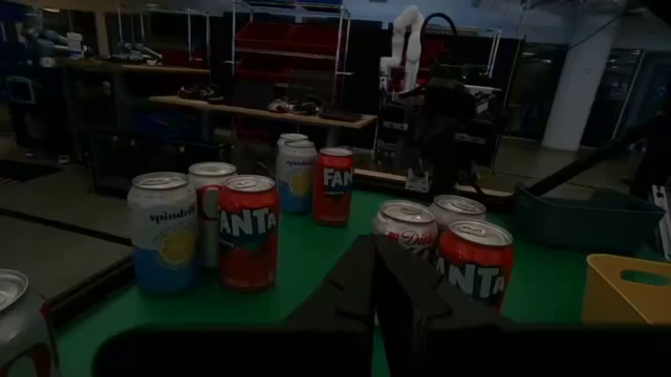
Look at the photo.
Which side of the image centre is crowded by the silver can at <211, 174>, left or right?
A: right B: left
B
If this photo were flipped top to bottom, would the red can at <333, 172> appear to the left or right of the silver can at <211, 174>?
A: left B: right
B
